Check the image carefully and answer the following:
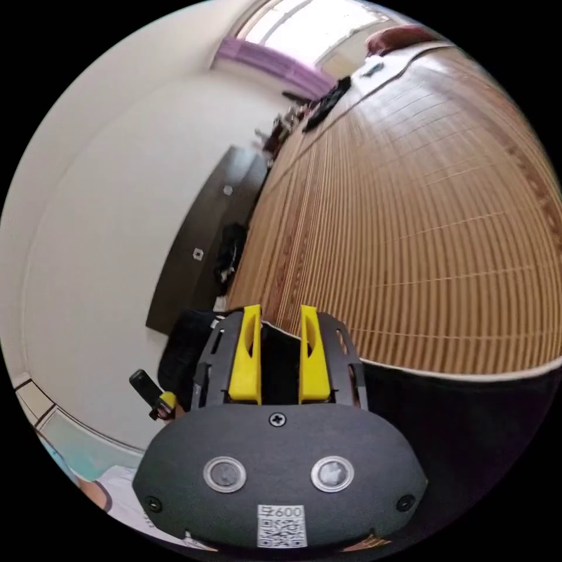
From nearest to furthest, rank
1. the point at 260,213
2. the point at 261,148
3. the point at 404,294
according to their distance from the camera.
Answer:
the point at 404,294, the point at 260,213, the point at 261,148

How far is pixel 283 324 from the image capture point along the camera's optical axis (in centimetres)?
48.5

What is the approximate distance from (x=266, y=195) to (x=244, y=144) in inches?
70.94

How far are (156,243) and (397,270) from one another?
7.189ft

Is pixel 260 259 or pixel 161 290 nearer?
pixel 260 259

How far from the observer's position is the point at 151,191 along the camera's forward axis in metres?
1.510

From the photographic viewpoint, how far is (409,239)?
0.696ft

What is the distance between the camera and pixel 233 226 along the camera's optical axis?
1373 millimetres

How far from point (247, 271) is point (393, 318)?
930 mm

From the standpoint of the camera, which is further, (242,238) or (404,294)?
(242,238)

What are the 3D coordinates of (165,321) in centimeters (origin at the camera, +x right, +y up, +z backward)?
(-129.9, -36.6, -157.7)

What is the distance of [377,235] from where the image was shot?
0.902 ft

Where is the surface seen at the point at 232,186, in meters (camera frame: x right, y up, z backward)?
(-0.668, 1.415, -1.966)

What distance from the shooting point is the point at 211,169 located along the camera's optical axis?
185.3 centimetres

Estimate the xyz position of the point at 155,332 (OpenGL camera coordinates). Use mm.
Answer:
(-1456, -504, -1547)

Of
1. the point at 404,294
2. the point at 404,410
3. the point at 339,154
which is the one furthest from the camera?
the point at 339,154

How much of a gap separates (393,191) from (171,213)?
7.294 ft

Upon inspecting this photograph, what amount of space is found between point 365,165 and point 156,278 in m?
2.069

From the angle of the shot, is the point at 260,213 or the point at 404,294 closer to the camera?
the point at 404,294

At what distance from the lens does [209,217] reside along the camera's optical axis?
1.825 metres

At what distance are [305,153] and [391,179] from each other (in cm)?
76.5

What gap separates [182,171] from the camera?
168.0 cm

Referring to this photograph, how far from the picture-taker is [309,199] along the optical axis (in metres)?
0.564
